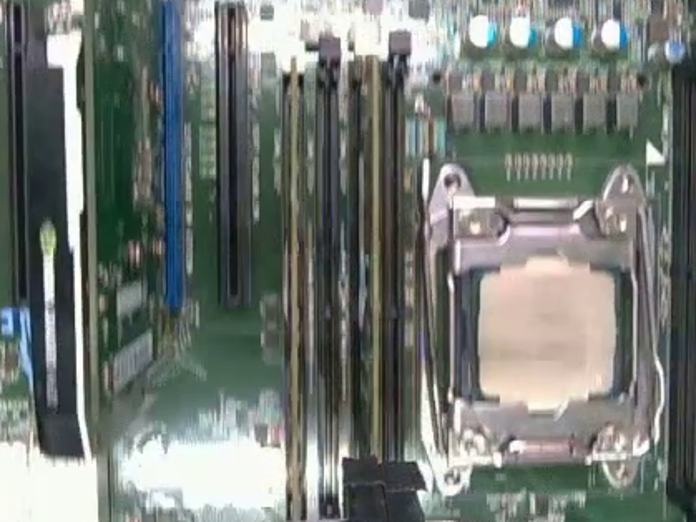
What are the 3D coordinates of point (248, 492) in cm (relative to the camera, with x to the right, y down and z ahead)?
(-3.1, 7.3, 20.9)

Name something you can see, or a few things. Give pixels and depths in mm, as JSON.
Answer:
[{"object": "processor", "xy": [542, 336], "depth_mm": 205}]

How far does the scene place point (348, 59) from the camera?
0.654ft

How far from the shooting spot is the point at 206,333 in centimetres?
20.4

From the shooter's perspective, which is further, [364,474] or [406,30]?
[406,30]

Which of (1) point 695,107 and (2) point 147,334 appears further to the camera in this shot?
(1) point 695,107

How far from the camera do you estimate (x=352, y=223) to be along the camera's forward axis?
0.20 metres

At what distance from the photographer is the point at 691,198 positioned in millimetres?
210

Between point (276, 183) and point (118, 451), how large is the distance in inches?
3.80

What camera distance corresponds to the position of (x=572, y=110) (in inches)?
8.00

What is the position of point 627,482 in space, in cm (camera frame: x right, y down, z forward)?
(9.1, 7.2, 21.7)

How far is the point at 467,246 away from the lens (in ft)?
0.67

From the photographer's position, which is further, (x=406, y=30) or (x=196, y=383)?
(x=196, y=383)

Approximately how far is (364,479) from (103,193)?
0.08m

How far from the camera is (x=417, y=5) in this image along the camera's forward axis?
0.20 metres

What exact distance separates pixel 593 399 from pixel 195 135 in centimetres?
14.8

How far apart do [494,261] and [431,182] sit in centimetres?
3.1

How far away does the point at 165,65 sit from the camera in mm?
188
